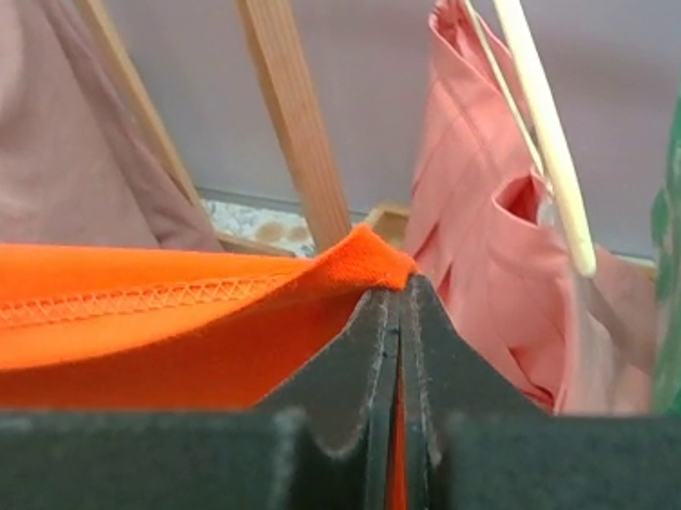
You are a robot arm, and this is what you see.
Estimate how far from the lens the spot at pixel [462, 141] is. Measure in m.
0.599 meters

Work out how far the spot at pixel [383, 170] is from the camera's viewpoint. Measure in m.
0.874 meters

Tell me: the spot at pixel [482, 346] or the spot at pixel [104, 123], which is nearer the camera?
the spot at pixel [482, 346]

